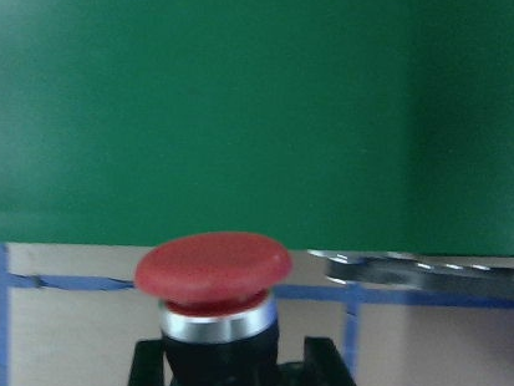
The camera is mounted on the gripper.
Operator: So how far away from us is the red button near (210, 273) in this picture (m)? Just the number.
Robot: 0.147
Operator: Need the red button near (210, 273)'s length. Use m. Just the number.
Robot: 0.041
